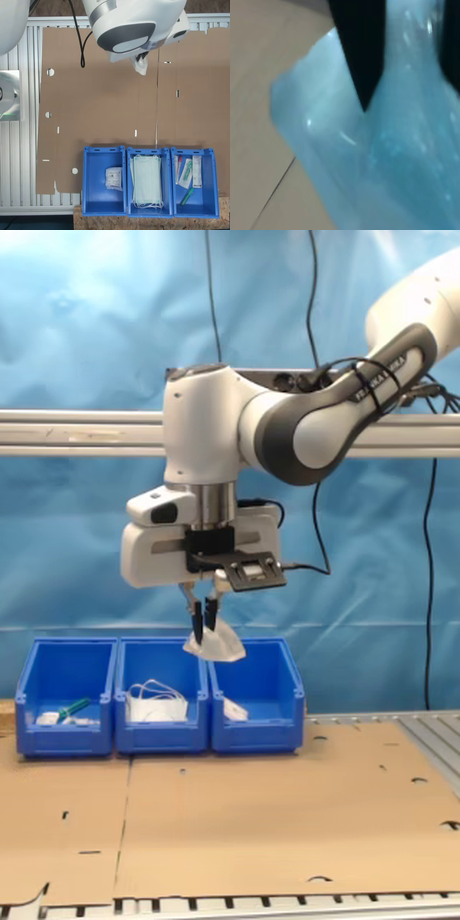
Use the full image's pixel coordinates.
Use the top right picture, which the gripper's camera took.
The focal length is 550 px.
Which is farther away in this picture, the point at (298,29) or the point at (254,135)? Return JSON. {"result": "point at (298,29)"}
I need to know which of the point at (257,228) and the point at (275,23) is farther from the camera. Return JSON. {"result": "point at (275,23)"}
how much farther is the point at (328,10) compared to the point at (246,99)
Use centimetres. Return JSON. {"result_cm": 6.7}
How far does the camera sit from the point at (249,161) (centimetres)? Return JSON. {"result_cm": 40.7}
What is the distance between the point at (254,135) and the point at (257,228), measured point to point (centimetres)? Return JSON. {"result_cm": 7.8}
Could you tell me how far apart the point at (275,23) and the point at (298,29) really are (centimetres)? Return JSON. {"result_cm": 2.2}
